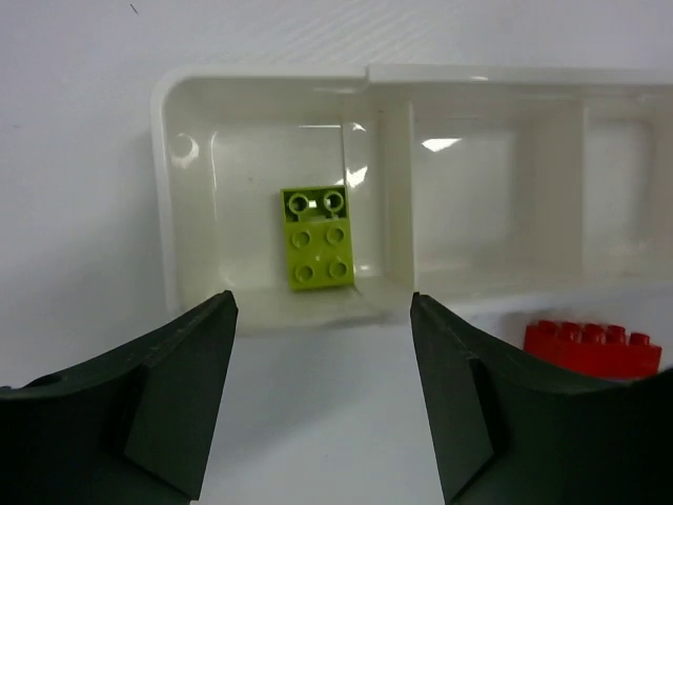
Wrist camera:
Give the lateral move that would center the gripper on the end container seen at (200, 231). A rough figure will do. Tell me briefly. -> Best guess: 5 cm to the left.
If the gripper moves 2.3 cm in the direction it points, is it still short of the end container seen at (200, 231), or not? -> Yes.
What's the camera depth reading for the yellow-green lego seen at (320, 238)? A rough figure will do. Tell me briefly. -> Estimated at 19 cm.
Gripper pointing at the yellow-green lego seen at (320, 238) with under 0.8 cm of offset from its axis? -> No.
